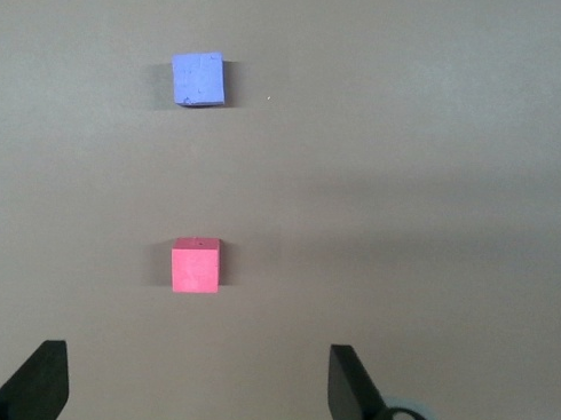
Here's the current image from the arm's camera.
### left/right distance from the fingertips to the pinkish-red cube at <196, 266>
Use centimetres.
3.0 centimetres left

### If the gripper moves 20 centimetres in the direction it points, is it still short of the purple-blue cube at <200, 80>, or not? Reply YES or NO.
YES

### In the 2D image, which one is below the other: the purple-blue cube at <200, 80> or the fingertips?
The fingertips

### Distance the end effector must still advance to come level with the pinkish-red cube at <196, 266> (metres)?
Roughly 0.412 metres

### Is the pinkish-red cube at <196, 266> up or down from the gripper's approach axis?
Down

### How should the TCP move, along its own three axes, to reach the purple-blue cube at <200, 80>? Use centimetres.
2.2 centimetres left, 17.6 centimetres up and 39.4 centimetres forward

